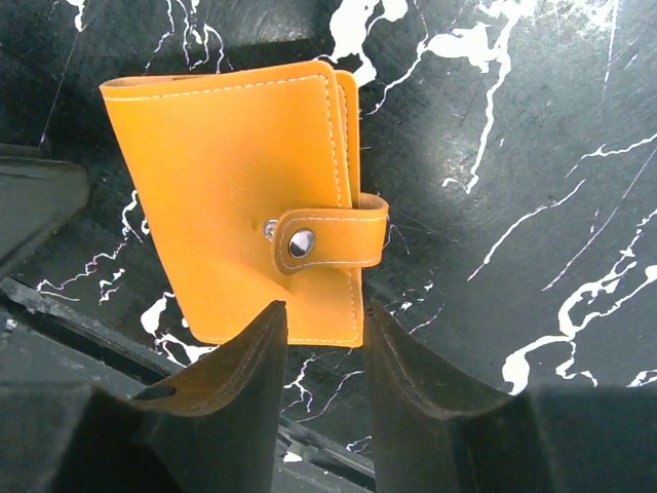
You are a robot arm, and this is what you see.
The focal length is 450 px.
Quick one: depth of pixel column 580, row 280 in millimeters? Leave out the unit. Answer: 171
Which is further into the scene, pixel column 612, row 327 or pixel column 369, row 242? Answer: pixel column 612, row 327
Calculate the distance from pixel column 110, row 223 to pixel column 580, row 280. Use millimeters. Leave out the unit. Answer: 186
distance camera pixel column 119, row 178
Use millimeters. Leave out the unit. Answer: 165
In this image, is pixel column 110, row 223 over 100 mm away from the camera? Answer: Yes.
